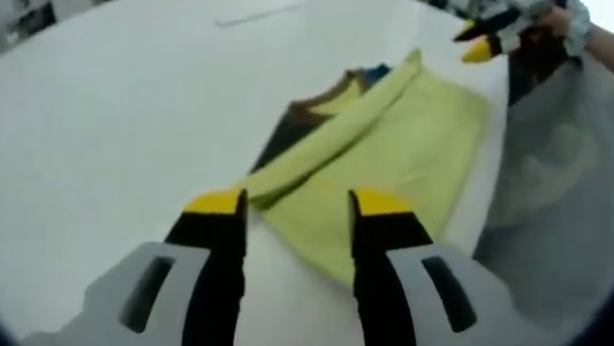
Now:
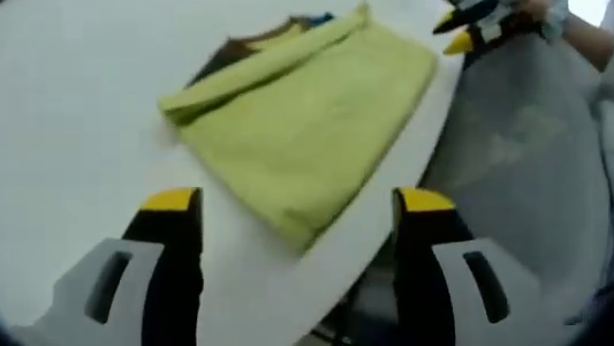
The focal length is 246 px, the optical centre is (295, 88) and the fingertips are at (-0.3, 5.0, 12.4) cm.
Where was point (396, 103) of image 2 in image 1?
[457, 162]
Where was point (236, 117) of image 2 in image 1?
[314, 194]
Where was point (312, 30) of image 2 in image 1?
[372, 88]
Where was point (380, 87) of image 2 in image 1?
[441, 145]
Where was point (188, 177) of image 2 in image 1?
[269, 254]
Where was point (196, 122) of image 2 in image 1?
[276, 205]
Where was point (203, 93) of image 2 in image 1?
[281, 176]
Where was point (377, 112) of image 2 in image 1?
[442, 175]
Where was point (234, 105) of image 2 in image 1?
[311, 184]
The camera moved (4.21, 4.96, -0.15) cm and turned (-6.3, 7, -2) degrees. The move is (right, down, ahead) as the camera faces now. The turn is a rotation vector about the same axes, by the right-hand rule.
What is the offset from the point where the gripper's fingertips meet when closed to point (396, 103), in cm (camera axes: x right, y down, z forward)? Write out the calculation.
In image 1: (457, 162)
Lens distortion: too large to triangulate
Estimated depth ~ 27.9 cm
Right of the camera ~ 12.3 cm
Down from the camera ~ 1.8 cm
Offset = (right, down, depth) - fingertips = (12.3, 1.8, 27.9) - (-0.3, 5.0, 12.4) = (12.6, -3.2, 15.5) cm
If I closed now, would that point be between the fingertips? no
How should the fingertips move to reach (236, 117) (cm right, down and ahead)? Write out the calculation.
In image 1: (314, 194)
Lens distortion: too large to triangulate
Estimated depth ~ 22.1 cm
Right of the camera = (x - centre x) * depth / focal length = (236 - 295) * 22.1 / 246 = -5.3 cm
Down from the camera = (y - centre y) * depth / focal length = (117 - 88) * 22.1 / 246 = 2.6 cm
Offset = (right, down, depth) - fingertips = (-5.3, 2.6, 22.1) - (-0.3, 5.0, 12.4) = (-5.0, -2.4, 9.7) cm
If I closed now, would that point be between the fingertips? no
